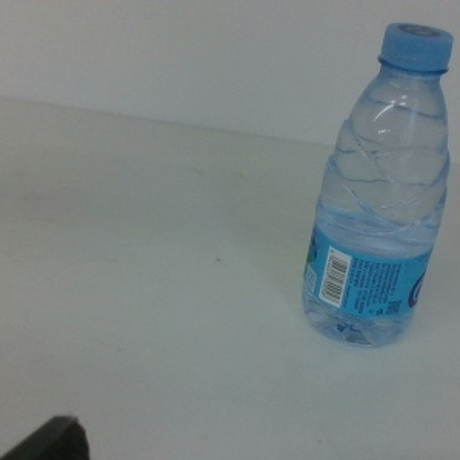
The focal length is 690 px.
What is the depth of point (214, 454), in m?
0.311
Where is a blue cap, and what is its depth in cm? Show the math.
Location: (416, 48)
Edge pixels: (384, 42), (449, 54)
Size in the image = √((449 − 384)² + (54 − 42)²) = 66 px
Actual size ≈ 2.9 cm
Depth = focal length × actual size / size in the image = 690 × 2.9 / 66 = 30.3 cm
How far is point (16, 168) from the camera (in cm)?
51.3
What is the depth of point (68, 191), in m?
0.496
